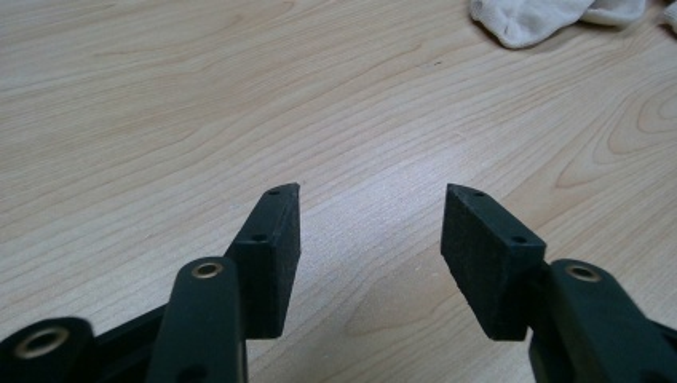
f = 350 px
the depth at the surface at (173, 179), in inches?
About 6.7 inches
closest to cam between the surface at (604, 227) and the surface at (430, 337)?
The surface at (430, 337)
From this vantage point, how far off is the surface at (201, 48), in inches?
About 9.0 inches
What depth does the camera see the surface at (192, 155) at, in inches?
About 7.0 inches
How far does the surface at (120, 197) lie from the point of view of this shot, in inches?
About 6.4 inches
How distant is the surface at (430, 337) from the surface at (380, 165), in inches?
About 3.3 inches
